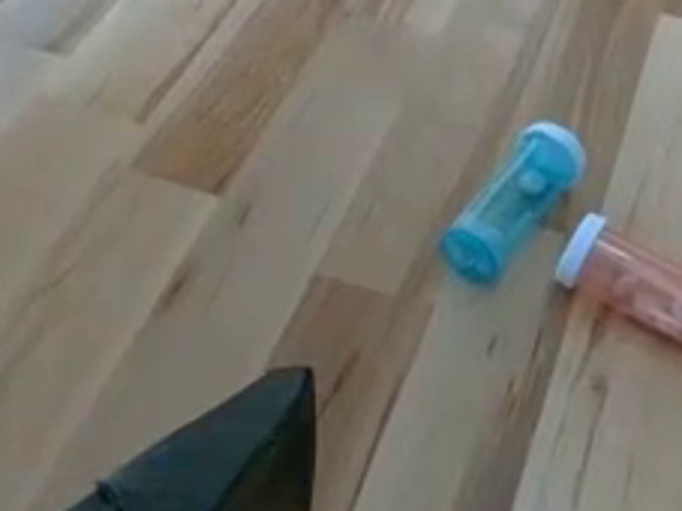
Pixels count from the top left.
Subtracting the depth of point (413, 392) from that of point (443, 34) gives 0.108 m.
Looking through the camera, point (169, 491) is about 0.076 m away.
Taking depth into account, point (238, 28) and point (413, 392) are 0.188 m apart.
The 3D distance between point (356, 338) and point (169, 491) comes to 0.248 m.
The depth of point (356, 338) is 0.323 m.
